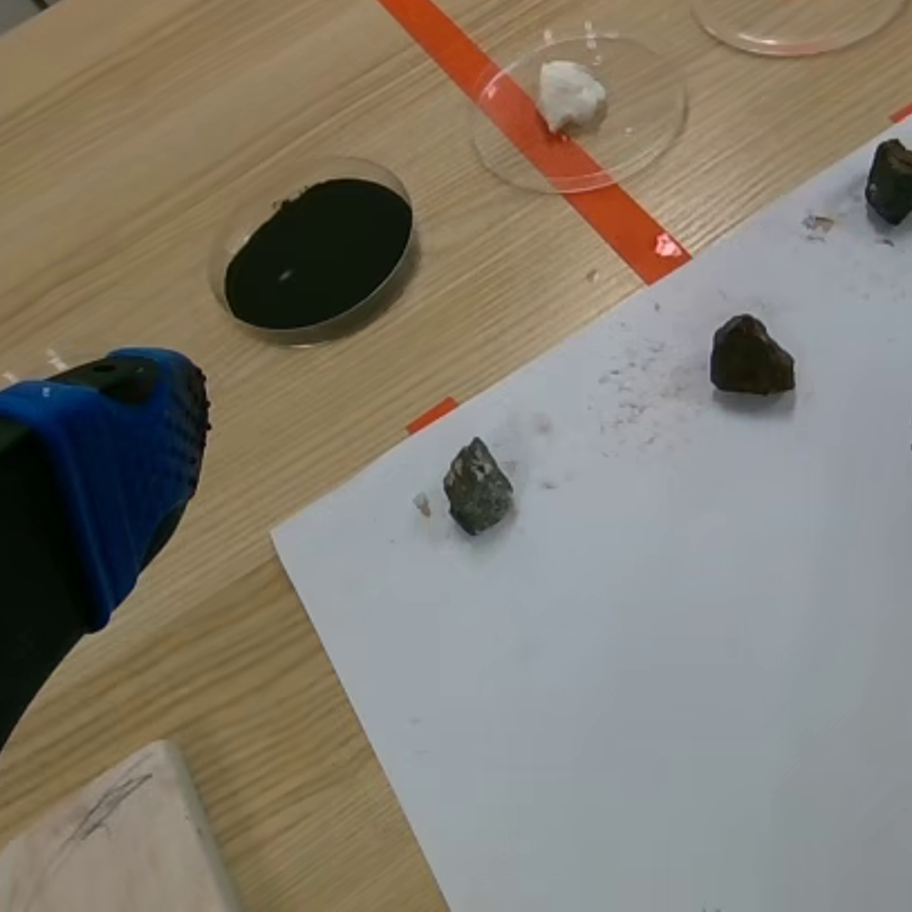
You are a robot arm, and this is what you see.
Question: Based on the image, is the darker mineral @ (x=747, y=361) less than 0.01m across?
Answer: no

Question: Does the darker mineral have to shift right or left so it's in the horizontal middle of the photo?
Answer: left

